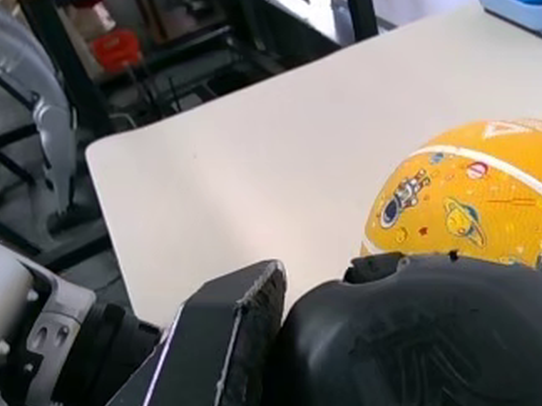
Input: Estimate how far from the lens the spot at pixel (507,197) is. (Unit: meters)
Output: 0.299
Input: In this picture, how far from the camera is the spot at pixel (347,391)? (Unit: meters)
Output: 0.069
Input: how far apart the spot at pixel (186,256) and the spot at pixel (507,197)
(Unit: meters)
Output: 0.363
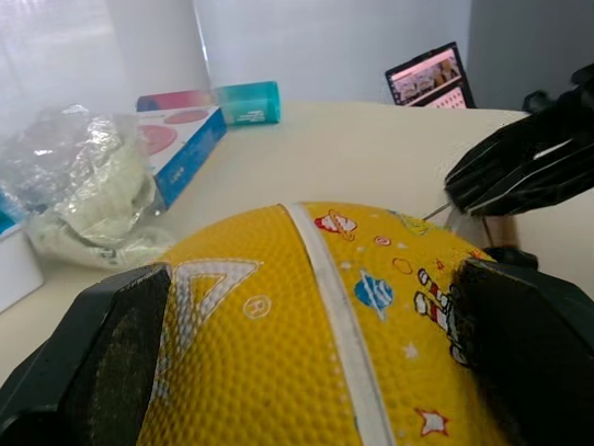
Input: Estimate how far from the lens the spot at pixel (112,242) is. (Unit: meters)
Output: 0.377
Input: In this picture, how far from the camera is the spot at pixel (423,90)? (Unit: meters)
Output: 0.976
Input: how far apart the spot at pixel (200,302) and the spot at pixel (112,242)
(Unit: meters)
Output: 0.319
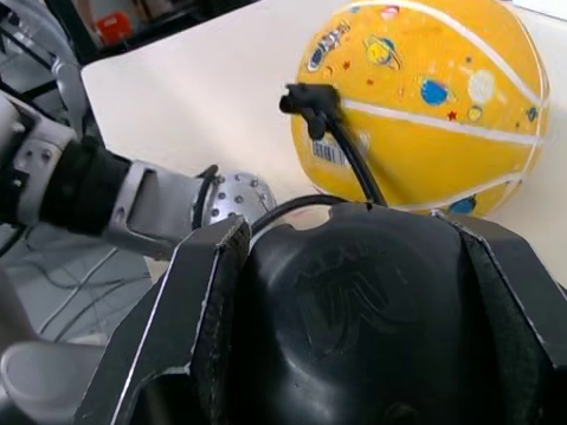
Input: Estimate how far from the lens the spot at pixel (457,156) is. (Unit: meters)
Output: 0.255
Input: In this picture, how far from the camera is the spot at pixel (437,257)? (Unit: meters)
Output: 0.075
Input: how far apart the spot at pixel (412,27) and the spot at pixel (437,257)
(Unit: meters)
Output: 0.213
